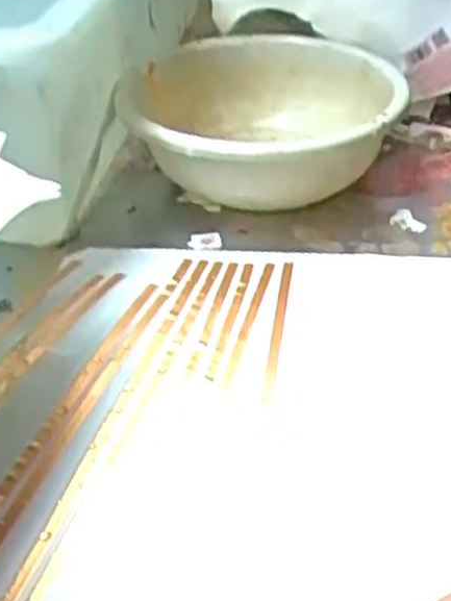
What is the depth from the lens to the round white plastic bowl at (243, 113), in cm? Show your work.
Edge pixels: (113, 104), (408, 104)
Physical size parallel to the image plane: about 20.9 cm
Apparent size = 408 - 113 = 295 px
Focal length: about 820 px
Distance from the camera = focal length * physical size / apparent size = 820 * 20.9 / 295 = 58.1 cm
